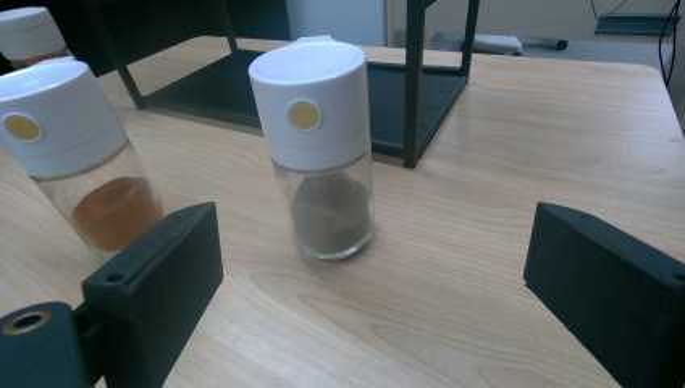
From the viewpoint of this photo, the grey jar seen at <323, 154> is 18.2 centimetres away.
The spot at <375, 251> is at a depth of 24.9 centimetres.
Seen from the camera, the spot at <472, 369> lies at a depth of 18.0 centimetres.
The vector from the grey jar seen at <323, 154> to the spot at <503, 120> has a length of 27.2 centimetres.
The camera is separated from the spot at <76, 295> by 24.2 centimetres.
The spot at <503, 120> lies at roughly 37.5 centimetres from the camera.
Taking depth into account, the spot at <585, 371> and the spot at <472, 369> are 5.5 centimetres apart.
